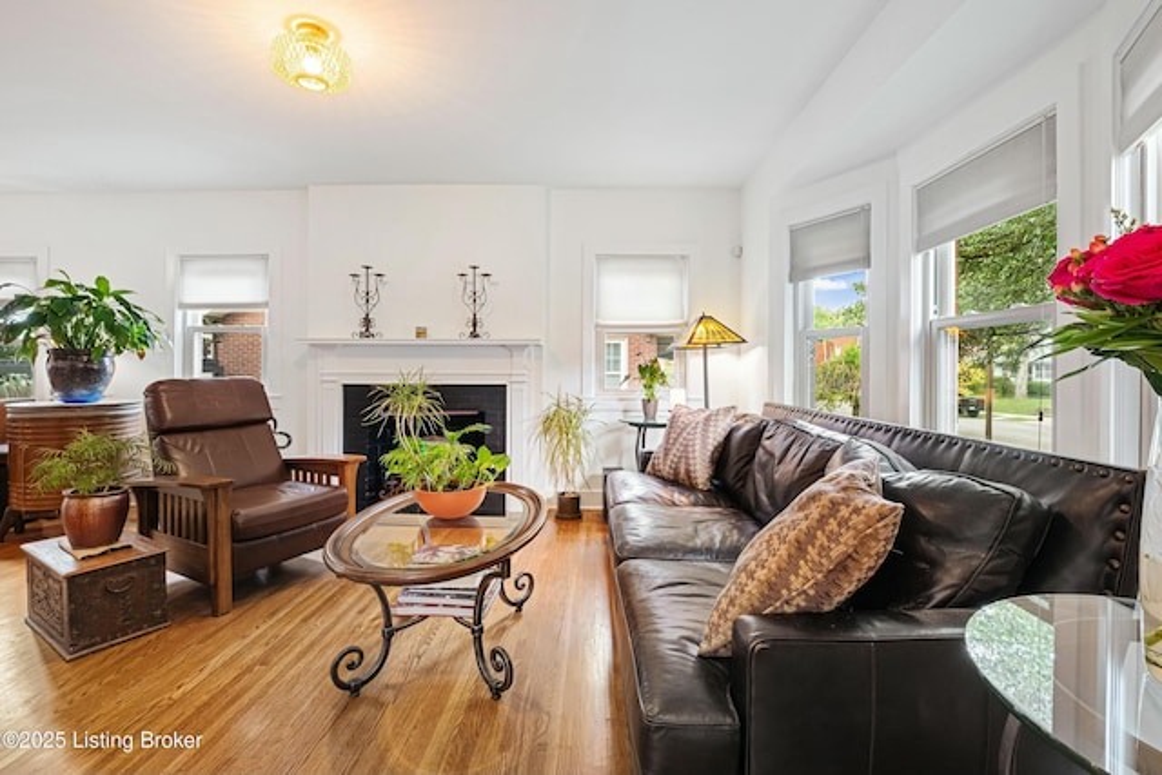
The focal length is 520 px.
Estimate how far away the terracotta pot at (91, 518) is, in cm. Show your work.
Endpoints: (60, 517), (127, 517)
Real size ~ 27.4 cm
Apparent size = 127 - 60 = 67 px
Depth = focal length * real size / apparent size = 520 * 27.4 / 67 = 212.7 cm
